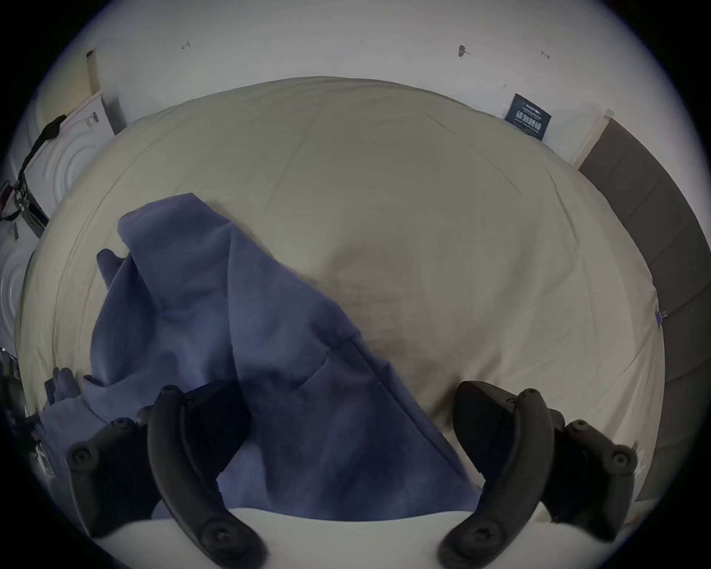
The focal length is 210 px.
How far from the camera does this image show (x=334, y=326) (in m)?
0.08

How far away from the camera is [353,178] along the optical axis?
0.15 metres

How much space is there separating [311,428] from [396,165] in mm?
202

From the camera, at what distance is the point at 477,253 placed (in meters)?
0.13

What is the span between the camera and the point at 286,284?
89mm

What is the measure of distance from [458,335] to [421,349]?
0.96 inches

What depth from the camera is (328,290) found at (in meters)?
0.11

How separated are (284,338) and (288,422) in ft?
0.11

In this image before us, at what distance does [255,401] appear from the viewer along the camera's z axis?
2.78 inches

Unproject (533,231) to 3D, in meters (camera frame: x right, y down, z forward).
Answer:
(0.174, -0.052, 0.154)

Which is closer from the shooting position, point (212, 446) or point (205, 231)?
point (212, 446)

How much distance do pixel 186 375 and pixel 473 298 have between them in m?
0.16

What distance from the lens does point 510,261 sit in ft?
0.44

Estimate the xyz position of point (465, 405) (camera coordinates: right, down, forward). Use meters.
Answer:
(0.044, 0.048, 0.068)

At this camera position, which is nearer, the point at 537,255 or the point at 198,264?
the point at 198,264

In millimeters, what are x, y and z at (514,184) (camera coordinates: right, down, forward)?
(192, -121, 189)

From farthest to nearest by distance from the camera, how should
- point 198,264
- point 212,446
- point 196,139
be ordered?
point 196,139 > point 198,264 > point 212,446

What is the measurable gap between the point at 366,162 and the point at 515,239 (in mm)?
148

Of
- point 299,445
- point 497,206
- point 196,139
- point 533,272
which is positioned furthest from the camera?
point 196,139

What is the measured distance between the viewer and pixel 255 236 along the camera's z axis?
4.90 inches

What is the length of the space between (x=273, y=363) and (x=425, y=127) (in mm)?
318

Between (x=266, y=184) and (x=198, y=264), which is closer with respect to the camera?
(x=198, y=264)

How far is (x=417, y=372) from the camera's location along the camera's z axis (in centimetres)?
9.8
